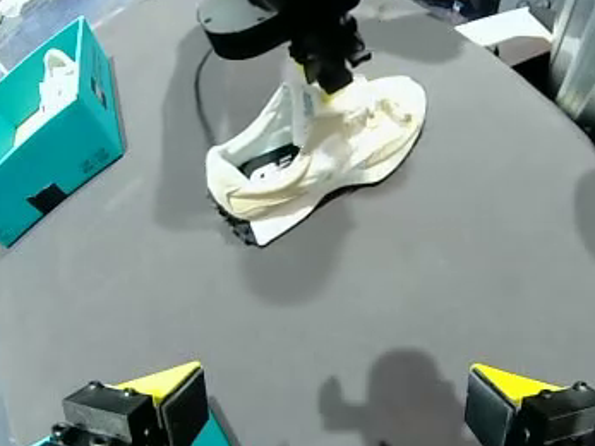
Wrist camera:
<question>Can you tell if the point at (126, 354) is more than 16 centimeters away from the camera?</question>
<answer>Yes</answer>
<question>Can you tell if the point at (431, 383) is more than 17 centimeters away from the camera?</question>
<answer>Yes</answer>
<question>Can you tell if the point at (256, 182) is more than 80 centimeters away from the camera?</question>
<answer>No</answer>
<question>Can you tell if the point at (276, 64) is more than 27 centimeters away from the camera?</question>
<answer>Yes</answer>
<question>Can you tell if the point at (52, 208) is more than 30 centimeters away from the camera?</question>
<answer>Yes</answer>
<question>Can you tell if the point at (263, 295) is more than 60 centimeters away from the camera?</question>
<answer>No</answer>
